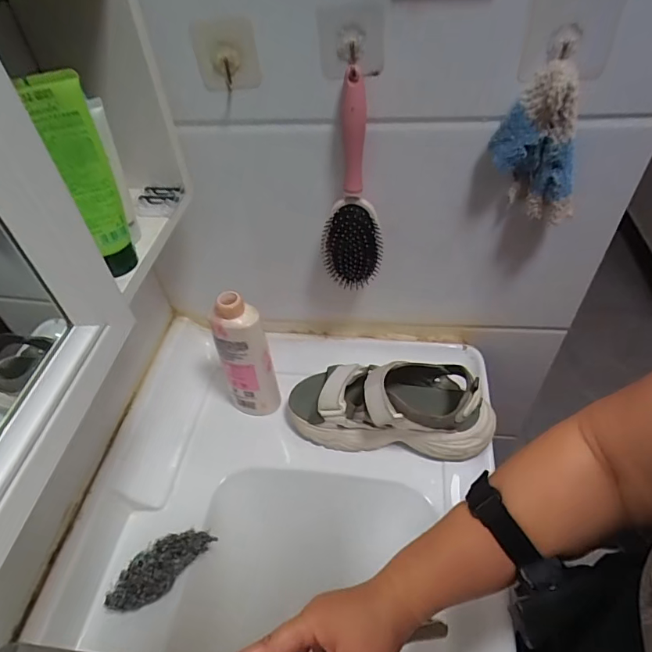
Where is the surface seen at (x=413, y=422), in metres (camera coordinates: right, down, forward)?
(0.101, 0.110, 0.526)

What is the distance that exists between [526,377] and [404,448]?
36.5 cm

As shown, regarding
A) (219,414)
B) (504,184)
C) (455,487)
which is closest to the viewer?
(504,184)

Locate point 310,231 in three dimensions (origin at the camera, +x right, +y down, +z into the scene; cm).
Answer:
(-2.1, -12.6, 61.9)

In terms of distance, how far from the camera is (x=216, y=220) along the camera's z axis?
1.997 feet

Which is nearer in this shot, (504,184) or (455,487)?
(504,184)

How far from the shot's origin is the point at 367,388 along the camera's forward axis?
54.3 centimetres

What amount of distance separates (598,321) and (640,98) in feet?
4.779

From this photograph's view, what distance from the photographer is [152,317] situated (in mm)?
684

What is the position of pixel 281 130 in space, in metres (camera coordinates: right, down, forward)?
(-0.046, -0.202, 0.477)

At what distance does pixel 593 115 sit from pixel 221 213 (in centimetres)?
42.6

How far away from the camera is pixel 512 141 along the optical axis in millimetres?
445

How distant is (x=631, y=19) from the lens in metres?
0.389

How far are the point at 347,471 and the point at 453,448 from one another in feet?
0.445

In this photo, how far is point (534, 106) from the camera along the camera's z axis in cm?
42.5

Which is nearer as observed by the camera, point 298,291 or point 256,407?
point 256,407

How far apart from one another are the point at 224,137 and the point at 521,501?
45.1 centimetres

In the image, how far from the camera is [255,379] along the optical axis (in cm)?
58.9

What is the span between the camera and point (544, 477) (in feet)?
1.165

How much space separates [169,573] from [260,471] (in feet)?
0.497

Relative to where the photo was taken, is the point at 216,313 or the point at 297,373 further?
the point at 297,373

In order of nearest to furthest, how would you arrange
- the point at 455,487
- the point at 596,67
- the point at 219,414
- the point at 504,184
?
1. the point at 596,67
2. the point at 504,184
3. the point at 455,487
4. the point at 219,414

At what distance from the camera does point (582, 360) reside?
1775 millimetres
